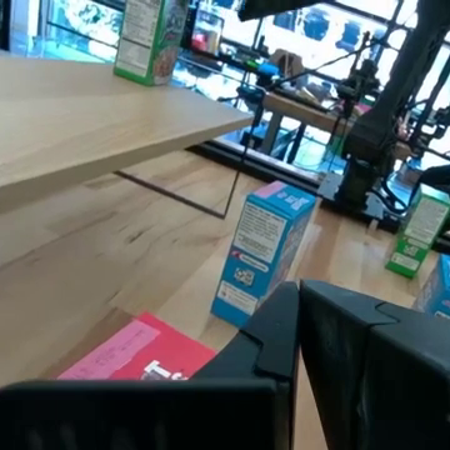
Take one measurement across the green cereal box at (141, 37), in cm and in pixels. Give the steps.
Physical span ≈ 6.5 cm
Endpoints: (120, 33), (179, 44)
Span in pixels = √((179 - 120)² + (44 - 33)²) = 60 px
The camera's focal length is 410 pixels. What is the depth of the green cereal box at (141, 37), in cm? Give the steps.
Distance = focal length × physical span / span in pixels = 410 × 6.5 / 60 = 44.4 cm
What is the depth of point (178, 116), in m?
0.370
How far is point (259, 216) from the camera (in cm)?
32.5
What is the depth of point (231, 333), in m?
0.361
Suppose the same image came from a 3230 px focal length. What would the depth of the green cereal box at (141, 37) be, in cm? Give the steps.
Distance = focal length × physical span / span in pixels = 3230 × 6.5 / 60 = 349.9 cm
